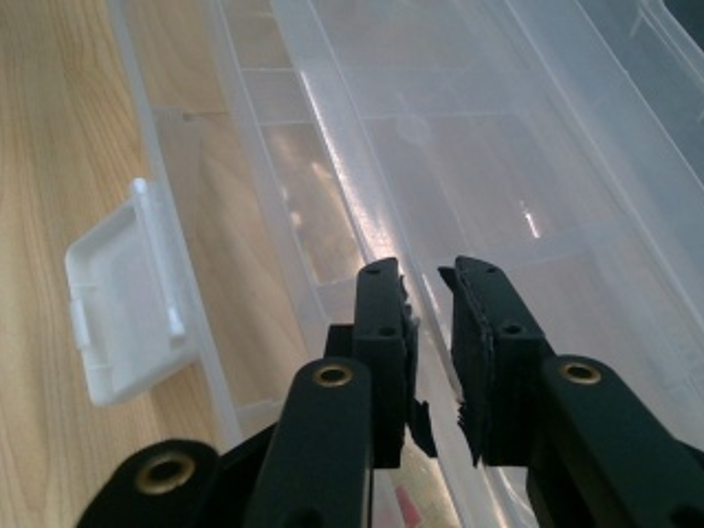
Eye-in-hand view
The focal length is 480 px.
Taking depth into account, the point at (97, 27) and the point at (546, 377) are 37.4 cm apart.
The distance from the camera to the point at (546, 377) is 6.7 cm.
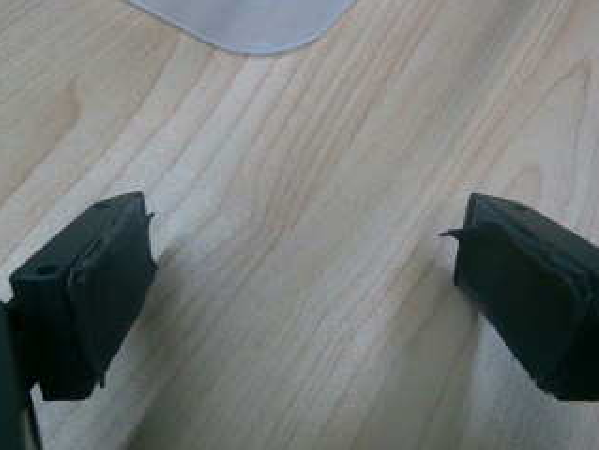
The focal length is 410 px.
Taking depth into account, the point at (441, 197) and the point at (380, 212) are 1.8 cm apart.
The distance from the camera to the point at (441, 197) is 11.5 cm.
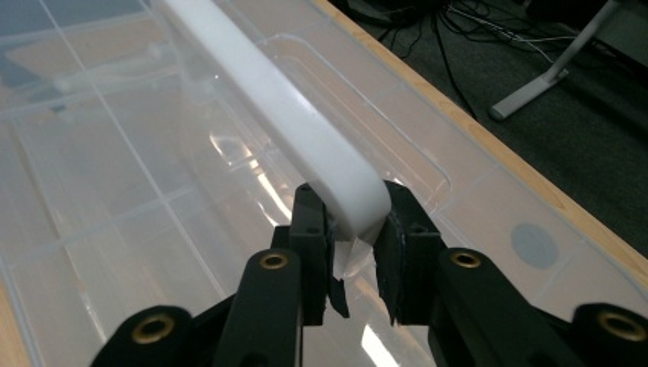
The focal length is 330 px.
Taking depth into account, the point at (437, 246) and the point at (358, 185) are 2.5 cm apart.
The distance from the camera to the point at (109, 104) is 36.9 cm.
